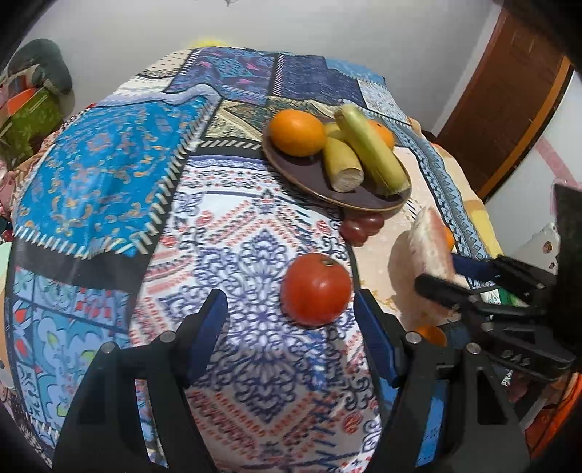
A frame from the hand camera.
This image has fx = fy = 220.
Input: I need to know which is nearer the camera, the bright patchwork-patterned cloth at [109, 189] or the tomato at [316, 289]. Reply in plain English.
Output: The tomato is closer.
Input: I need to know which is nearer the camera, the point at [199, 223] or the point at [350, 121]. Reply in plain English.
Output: The point at [199, 223] is closer.
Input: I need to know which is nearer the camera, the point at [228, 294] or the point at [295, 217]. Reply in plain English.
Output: The point at [228, 294] is closer.
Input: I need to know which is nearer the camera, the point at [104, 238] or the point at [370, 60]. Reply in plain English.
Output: The point at [104, 238] is closer.
